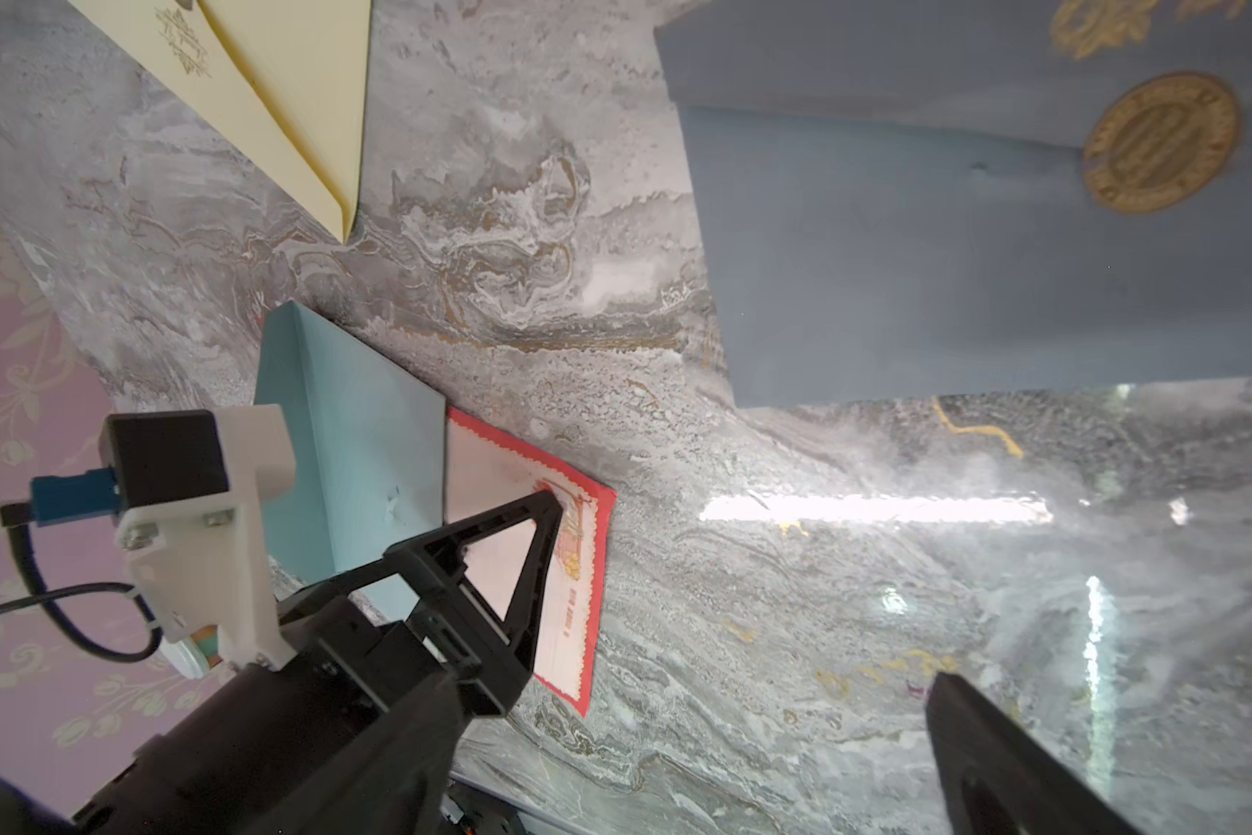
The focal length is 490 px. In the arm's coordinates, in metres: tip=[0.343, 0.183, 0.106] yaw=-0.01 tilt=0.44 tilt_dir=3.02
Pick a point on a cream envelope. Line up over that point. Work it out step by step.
Cream envelope: at (264, 64)
Where the gripper would land: (806, 472)
Gap right in the picture ≈ -0.245 m
Gap up in the picture ≈ 0.132 m
Picture right, in the arm's axes = (cos(yaw), sin(yaw)) = (cos(-0.01), sin(-0.01)) = (1.000, -0.010)
Picture up, in the arm's axes = (-sin(yaw), cos(yaw)) = (0.010, 1.000)
Move = gap right · picture right + gap up · picture up = -0.245 · (1.000, -0.010) + 0.132 · (0.010, 1.000) = (-0.244, 0.134) m
Goal = tip + move = (0.343, 0.183) + (-0.244, 0.134) = (0.099, 0.317) m
Distance to move = √((-0.244)² + 0.134²) = 0.278 m
Lined up before the move (within 0.02 m)? 0.278 ≥ 0.02, so no
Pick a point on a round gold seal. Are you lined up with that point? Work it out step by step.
Round gold seal: at (1162, 140)
Where the gripper would land: (806, 472)
Gap right in the picture ≈ 0.069 m
Gap up in the picture ≈ 0.096 m
Picture right, in the arm's axes = (cos(yaw), sin(yaw)) = (cos(-0.01), sin(-0.01)) = (1.000, -0.010)
Picture up, in the arm's axes = (-sin(yaw), cos(yaw)) = (0.010, 1.000)
Move = gap right · picture right + gap up · picture up = 0.069 · (1.000, -0.010) + 0.096 · (0.010, 1.000) = (0.070, 0.095) m
Goal = tip + move = (0.343, 0.183) + (0.070, 0.095) = (0.413, 0.278) m
Distance to move = √(0.070² + 0.095²) = 0.118 m
Lined up (within 0.02 m)? 0.118 ≥ 0.02, so no
